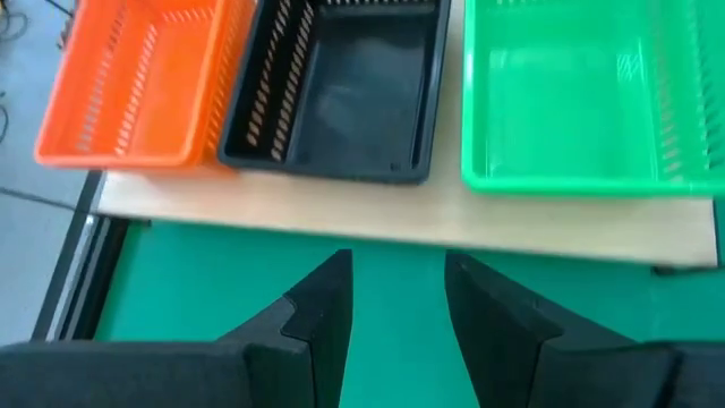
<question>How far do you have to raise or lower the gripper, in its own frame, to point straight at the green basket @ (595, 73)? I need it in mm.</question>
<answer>up by 57 mm</answer>
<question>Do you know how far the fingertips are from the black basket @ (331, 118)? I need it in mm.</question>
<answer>approximately 168 mm</answer>
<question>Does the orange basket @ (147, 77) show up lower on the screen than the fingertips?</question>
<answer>no</answer>
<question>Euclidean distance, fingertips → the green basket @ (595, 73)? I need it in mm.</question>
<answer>approximately 191 mm</answer>
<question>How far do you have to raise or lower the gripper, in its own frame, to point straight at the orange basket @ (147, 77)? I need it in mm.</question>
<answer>up by 54 mm</answer>
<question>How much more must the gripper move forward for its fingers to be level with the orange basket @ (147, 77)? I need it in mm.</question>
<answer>approximately 214 mm</answer>
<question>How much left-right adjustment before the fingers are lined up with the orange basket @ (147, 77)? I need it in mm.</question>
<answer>left by 186 mm</answer>
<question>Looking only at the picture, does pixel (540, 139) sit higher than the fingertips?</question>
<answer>yes</answer>
